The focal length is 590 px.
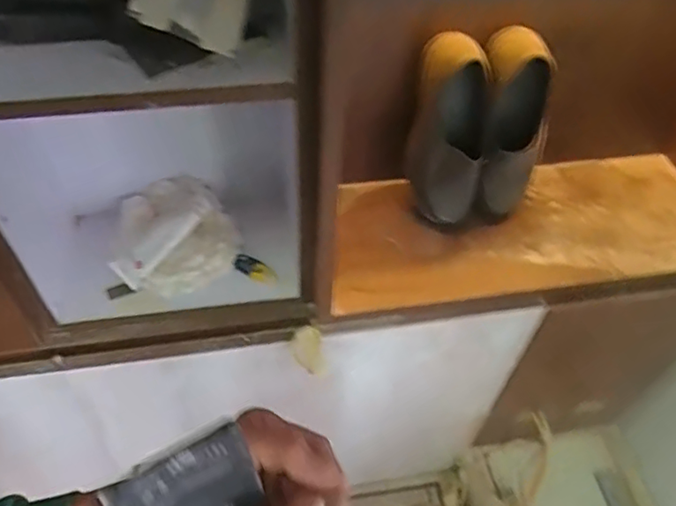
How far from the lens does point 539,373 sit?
102.6 centimetres

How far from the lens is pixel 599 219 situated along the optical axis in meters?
0.970

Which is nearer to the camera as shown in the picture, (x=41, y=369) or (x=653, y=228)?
(x=41, y=369)

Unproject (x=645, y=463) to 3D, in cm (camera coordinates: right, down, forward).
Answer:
(64.2, 44.0, 123.9)

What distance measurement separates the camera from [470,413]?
113.4 centimetres

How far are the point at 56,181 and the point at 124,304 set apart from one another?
19.9 cm

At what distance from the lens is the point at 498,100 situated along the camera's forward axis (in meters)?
0.787

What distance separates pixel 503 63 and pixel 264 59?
333mm

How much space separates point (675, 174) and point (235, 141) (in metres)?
0.748

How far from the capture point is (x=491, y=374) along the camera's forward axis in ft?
3.329

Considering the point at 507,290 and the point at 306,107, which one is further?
the point at 507,290

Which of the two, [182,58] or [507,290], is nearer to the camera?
[182,58]

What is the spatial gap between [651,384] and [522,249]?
520mm

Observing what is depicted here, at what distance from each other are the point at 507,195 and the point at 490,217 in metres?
0.044

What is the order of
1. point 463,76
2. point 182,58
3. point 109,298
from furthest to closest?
point 109,298, point 463,76, point 182,58

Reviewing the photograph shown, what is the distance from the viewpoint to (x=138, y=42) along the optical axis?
576mm

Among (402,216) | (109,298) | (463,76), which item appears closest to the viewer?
(463,76)

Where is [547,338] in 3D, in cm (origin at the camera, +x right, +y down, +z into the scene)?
(33.5, 13.7, 94.7)

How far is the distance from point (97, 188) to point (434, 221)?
50.5cm

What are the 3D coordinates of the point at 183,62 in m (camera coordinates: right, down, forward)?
(-0.150, -0.186, 0.576)

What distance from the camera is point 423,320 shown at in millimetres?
866

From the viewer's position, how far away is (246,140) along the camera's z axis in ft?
2.871

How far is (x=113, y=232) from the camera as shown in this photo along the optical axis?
0.897 meters
